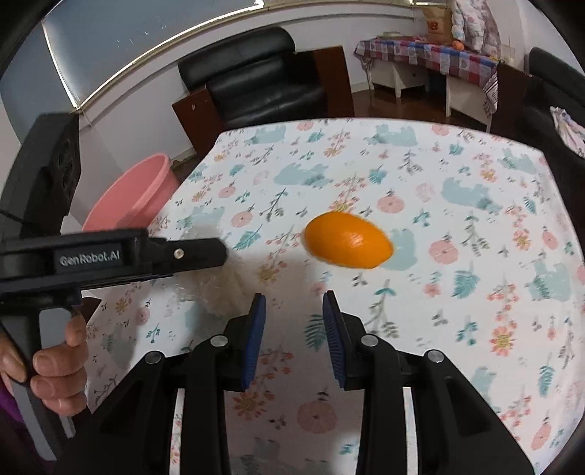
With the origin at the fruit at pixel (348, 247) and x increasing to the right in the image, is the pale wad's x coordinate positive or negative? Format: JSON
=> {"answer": "negative"}
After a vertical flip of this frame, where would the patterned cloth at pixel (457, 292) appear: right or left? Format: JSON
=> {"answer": "right"}
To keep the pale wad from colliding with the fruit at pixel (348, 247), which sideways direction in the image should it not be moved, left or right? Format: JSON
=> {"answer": "right"}
